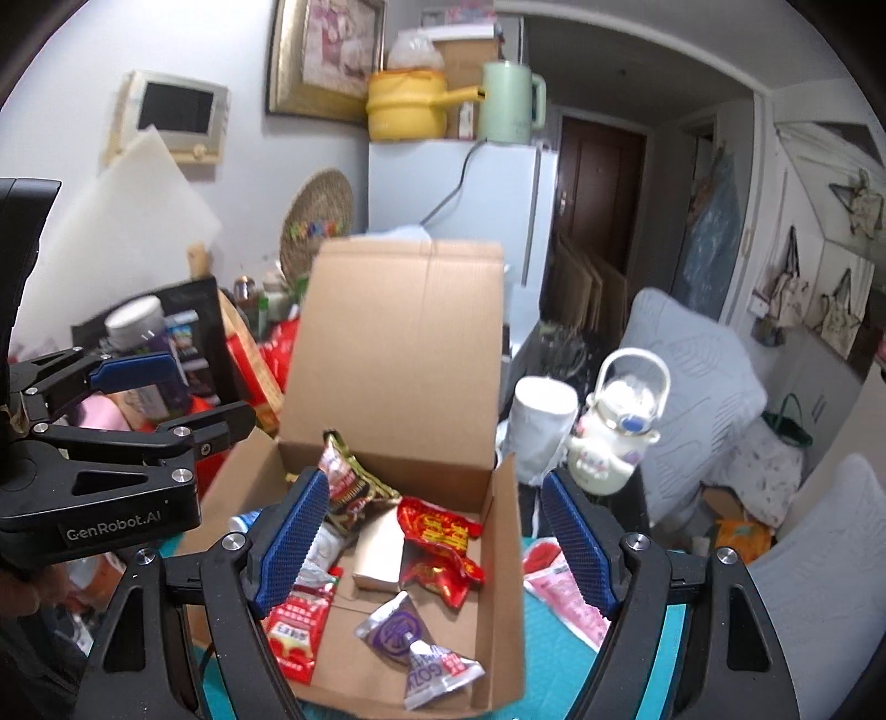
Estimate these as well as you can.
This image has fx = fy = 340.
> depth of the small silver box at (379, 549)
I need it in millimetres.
296
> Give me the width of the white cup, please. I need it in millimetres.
75
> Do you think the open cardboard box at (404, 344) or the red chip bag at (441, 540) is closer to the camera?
red chip bag
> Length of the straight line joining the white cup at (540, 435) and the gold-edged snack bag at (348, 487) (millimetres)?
222
